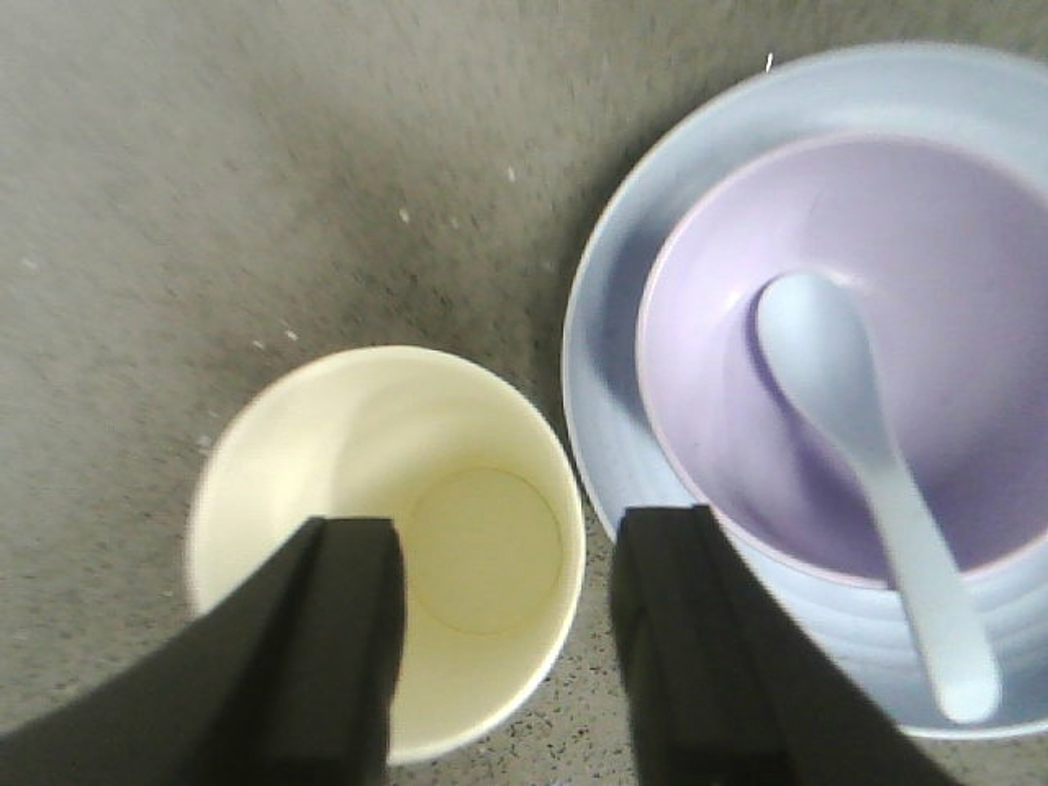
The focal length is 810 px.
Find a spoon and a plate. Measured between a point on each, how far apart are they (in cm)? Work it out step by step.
Spoon: pixel (813, 336), depth ≈ 28.7 cm
Plate: pixel (976, 99), depth ≈ 29.3 cm
Offset in the image plane ≈ 10.5 cm
Depth offset = 29.3 - 28.7 = 0.6 cm
Straight-line distance = √(offset in the image plane² + depth offset²) = √(10.5² + 0.6²) = 10.5 cm
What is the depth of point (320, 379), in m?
0.203
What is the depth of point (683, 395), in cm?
28.2
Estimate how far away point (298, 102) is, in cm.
36.7
